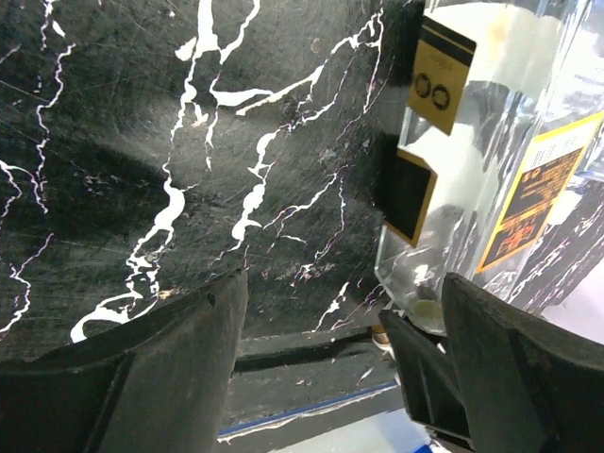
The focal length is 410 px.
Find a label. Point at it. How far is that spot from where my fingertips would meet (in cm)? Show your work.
Where the fingertips would meet: pixel (341, 279), depth ≈ 14.9 cm
Label: pixel (445, 49), depth ≈ 14.8 cm
Forward = object depth - fingertip depth = 14.8 - 14.9 = -0.1 cm
Right of the fingertips ≈ 3.8 cm
Down from the fingertips ≈ -8.4 cm
Distance = sqrt(forward^2 + right^2 + down^2) = sqrt((-0.1)^2 + 3.8^2 + (-8.4)^2) = 9.2 cm
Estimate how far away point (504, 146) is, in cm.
15.1
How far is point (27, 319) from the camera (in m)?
0.15
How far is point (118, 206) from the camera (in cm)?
14.1
